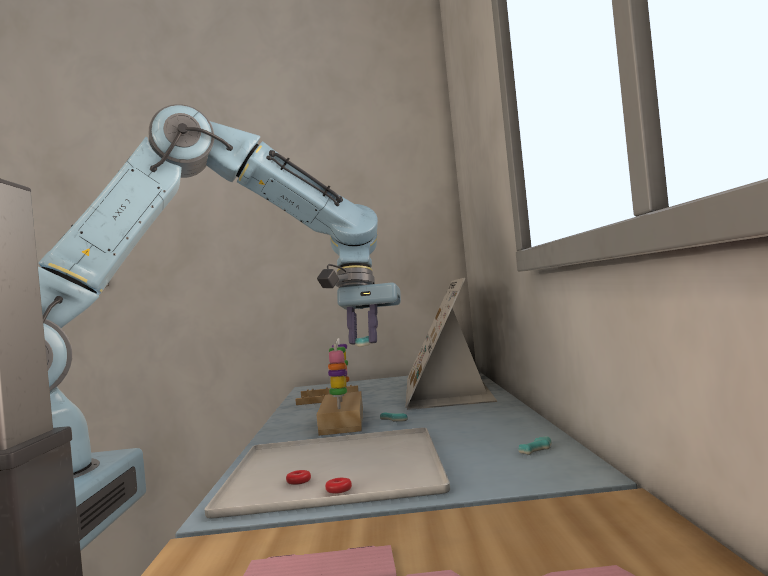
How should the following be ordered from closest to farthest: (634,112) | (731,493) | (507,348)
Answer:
(731,493)
(634,112)
(507,348)

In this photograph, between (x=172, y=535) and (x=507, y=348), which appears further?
(x=172, y=535)

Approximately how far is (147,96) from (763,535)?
5.927ft

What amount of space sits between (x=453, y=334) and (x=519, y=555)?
80.2 cm

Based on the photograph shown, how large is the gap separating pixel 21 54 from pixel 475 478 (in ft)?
5.937

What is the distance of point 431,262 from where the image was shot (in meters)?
1.780

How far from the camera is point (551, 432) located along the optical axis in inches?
37.70

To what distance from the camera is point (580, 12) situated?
0.707m

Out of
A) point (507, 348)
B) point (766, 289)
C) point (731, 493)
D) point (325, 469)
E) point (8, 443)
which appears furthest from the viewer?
point (507, 348)

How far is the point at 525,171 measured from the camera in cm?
100.6

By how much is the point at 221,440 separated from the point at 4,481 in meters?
1.220

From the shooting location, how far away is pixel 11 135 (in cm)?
175.5

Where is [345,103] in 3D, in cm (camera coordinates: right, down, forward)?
(-11.5, -55.2, 177.9)

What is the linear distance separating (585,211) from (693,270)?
0.231 meters

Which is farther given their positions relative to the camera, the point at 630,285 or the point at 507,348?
the point at 507,348

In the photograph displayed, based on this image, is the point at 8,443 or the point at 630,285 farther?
the point at 630,285

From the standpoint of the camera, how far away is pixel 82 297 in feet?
2.848

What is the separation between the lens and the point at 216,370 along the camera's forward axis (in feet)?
5.781

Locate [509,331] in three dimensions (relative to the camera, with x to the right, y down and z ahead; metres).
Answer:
(0.273, 0.095, 1.295)

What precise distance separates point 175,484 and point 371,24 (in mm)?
1488

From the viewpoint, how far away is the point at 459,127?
1.662 m

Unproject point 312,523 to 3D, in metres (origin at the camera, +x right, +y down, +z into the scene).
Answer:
(-0.082, 0.272, 0.686)

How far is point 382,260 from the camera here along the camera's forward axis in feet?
5.828
